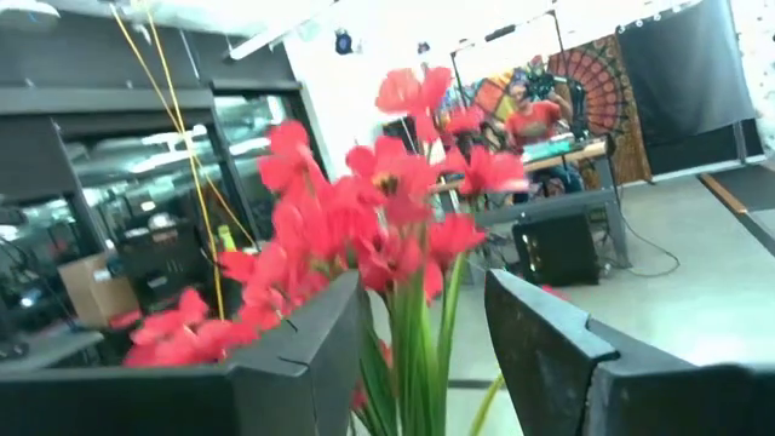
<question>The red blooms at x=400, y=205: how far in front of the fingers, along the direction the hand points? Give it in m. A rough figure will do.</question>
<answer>About 0.05 meters</answer>
